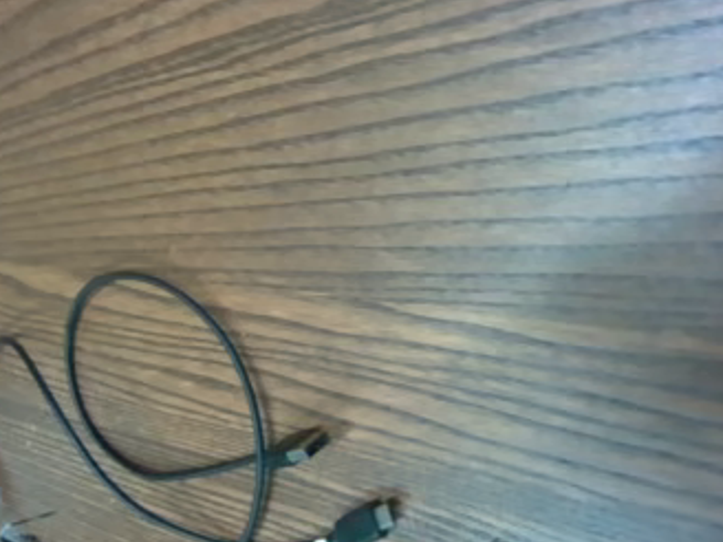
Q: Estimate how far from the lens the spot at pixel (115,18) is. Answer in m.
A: 0.288 meters, roughly.
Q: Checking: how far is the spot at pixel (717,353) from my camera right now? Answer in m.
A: The spot at pixel (717,353) sits about 0.205 meters away.
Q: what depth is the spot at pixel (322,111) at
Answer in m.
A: 0.251 meters, roughly.
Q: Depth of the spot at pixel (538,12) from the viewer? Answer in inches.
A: 8.5 inches or so.
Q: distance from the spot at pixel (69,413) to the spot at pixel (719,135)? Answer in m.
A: The distance is about 0.289 meters.
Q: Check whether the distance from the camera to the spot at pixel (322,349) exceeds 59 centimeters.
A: no
